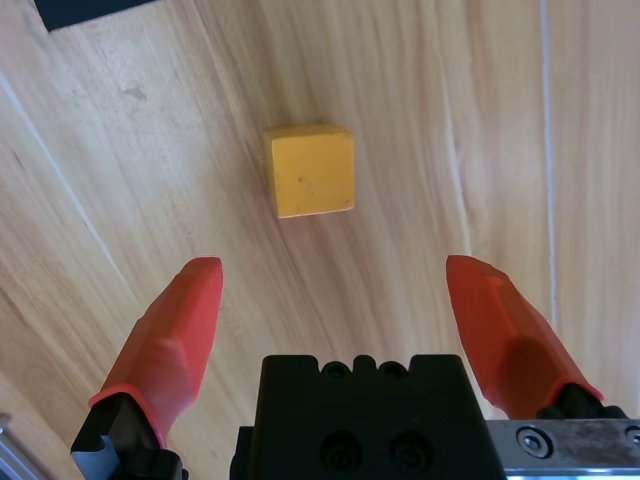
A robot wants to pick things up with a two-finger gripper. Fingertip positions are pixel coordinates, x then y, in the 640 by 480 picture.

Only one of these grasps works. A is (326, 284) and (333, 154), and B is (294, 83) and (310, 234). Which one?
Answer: B

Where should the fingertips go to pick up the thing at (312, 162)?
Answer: [[246, 169], [357, 160]]

